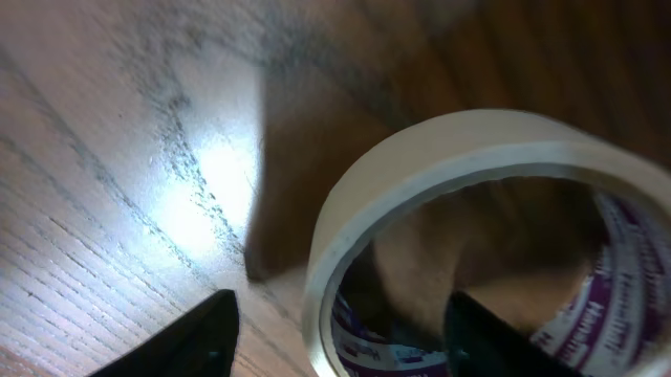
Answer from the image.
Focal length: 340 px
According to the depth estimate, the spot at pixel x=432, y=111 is 8 cm from the camera.
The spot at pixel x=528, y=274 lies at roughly 10 cm from the camera.
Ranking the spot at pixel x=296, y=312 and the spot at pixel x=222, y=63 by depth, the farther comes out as the spot at pixel x=296, y=312.
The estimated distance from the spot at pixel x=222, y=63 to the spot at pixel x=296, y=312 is 8 cm.
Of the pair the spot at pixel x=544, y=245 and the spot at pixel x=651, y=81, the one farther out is the spot at pixel x=544, y=245.
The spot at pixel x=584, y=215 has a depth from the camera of 9 cm.
